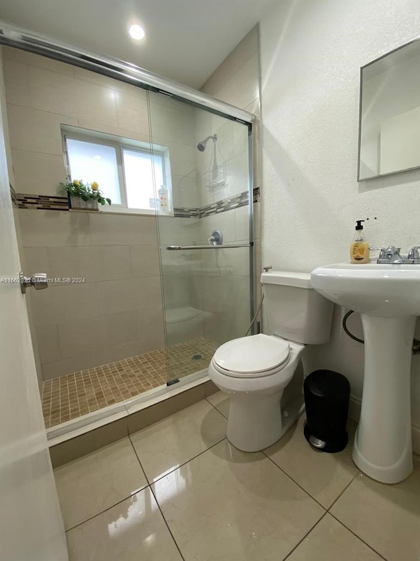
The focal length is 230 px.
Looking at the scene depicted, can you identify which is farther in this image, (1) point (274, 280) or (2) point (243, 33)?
(2) point (243, 33)

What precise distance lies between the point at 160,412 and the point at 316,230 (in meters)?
1.36

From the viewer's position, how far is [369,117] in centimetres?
105

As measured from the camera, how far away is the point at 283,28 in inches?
53.7

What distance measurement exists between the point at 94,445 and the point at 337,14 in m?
2.41

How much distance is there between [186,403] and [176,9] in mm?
2352

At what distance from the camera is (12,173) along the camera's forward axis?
147 centimetres

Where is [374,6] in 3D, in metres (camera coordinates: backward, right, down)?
(-0.99, 0.71, -1.17)

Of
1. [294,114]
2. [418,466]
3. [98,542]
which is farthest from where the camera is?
[294,114]

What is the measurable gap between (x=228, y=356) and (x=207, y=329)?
2.77 feet

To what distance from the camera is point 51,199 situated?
65.8 inches

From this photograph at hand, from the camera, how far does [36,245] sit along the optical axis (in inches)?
64.7

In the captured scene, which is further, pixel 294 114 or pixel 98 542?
pixel 294 114

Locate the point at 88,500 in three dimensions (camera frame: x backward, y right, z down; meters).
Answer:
(-0.93, -0.49, 0.88)

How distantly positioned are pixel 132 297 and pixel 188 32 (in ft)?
6.34

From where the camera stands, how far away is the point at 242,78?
5.41 feet

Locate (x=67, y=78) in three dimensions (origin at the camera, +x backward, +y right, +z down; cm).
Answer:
(-167, -102, -145)

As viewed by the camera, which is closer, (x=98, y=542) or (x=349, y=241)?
(x=98, y=542)

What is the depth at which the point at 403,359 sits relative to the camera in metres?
0.87

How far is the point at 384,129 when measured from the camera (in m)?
1.02

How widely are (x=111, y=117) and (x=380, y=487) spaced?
274cm

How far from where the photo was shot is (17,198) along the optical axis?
156 cm

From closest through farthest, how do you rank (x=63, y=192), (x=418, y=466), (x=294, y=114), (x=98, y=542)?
(x=98, y=542) < (x=418, y=466) < (x=294, y=114) < (x=63, y=192)
